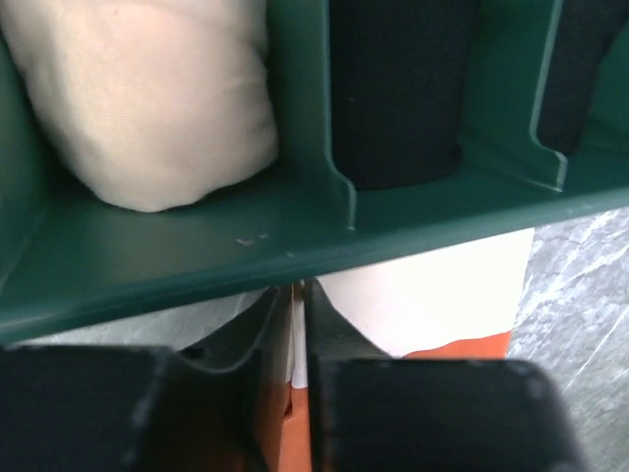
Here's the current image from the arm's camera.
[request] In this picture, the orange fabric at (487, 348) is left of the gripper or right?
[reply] Right
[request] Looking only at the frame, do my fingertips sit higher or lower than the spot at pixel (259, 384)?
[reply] Higher
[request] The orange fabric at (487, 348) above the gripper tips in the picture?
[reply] No
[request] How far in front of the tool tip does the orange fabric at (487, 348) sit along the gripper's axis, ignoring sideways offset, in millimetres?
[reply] 17 millimetres
